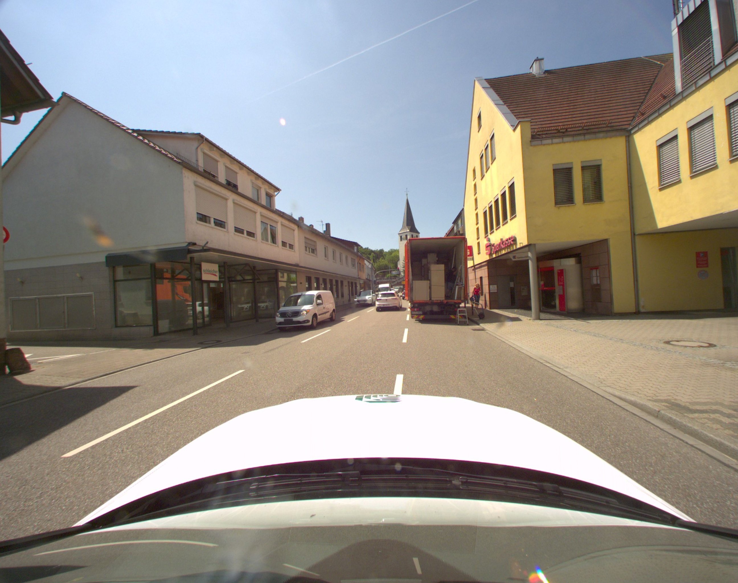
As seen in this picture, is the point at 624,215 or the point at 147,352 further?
the point at 624,215

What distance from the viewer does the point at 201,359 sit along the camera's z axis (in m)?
7.15

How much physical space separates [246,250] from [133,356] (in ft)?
26.3

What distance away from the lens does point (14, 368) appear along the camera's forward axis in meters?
6.38

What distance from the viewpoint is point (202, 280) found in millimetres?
12296

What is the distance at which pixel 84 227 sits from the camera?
1211 centimetres

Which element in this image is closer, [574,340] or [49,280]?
[574,340]

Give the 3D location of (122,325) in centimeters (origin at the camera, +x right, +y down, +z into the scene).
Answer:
(-1101, 154, 1210)

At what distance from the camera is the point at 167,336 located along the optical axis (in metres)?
11.7

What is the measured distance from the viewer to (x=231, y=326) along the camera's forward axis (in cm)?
1444

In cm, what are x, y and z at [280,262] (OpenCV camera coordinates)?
(-623, -179, 1833)

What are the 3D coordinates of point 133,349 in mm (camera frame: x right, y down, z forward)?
(-7902, 1928, 9059)

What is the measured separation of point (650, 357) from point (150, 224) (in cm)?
1624

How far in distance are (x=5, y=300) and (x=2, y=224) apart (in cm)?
174

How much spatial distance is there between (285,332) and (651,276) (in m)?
14.9

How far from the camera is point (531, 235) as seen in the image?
11.2 m

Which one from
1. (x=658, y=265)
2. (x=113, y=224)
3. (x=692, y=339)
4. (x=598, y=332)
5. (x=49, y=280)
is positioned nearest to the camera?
(x=692, y=339)

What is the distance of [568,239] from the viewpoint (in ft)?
36.1

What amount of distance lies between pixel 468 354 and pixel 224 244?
12175 millimetres

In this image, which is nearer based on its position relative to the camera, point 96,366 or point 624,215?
point 96,366

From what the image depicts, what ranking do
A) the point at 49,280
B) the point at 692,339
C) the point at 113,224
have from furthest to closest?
the point at 49,280 > the point at 113,224 > the point at 692,339

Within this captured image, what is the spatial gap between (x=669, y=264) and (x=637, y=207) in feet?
8.09

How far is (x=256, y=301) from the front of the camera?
1869cm
